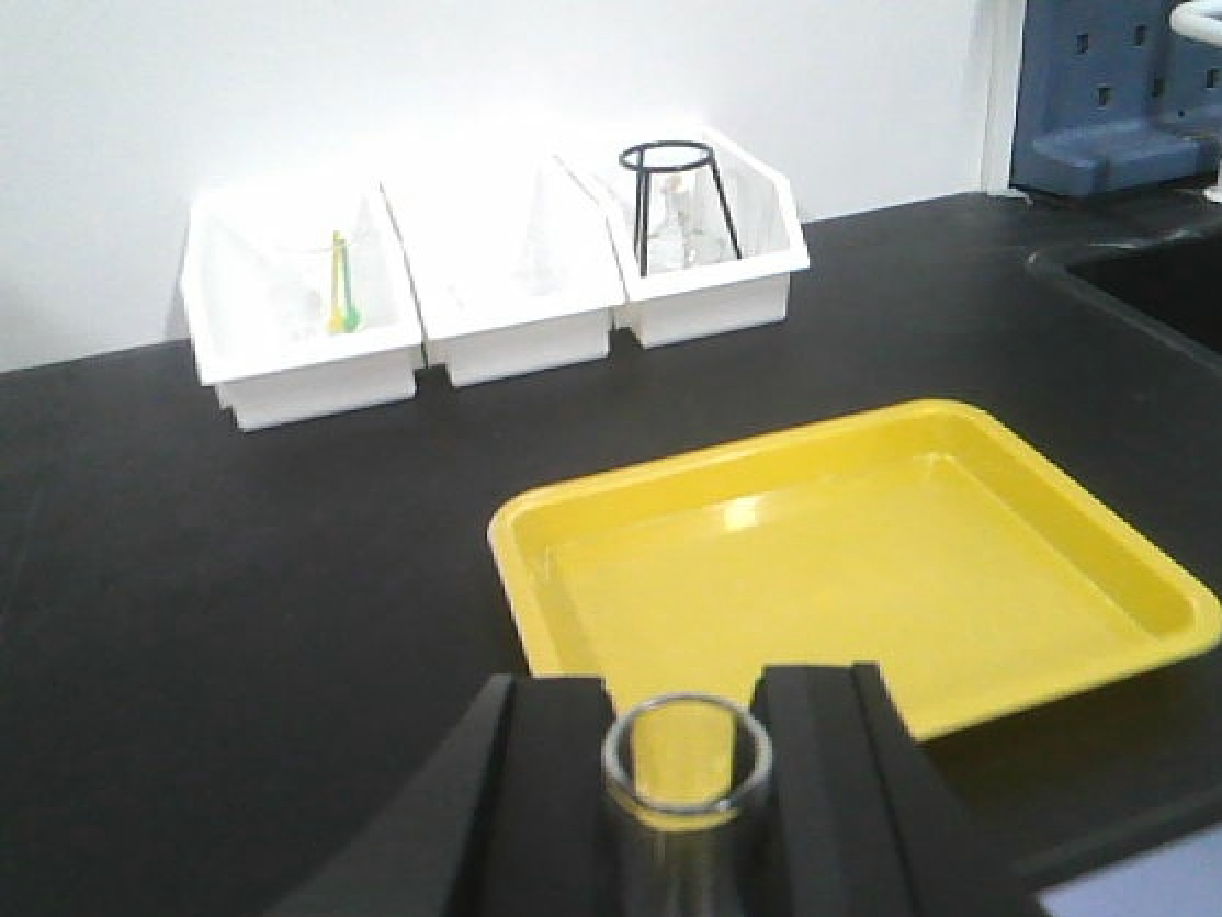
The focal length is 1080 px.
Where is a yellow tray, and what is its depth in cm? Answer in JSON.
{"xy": [909, 538], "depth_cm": 65.0}
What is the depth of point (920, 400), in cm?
79.7
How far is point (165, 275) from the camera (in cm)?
94.2
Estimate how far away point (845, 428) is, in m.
0.706
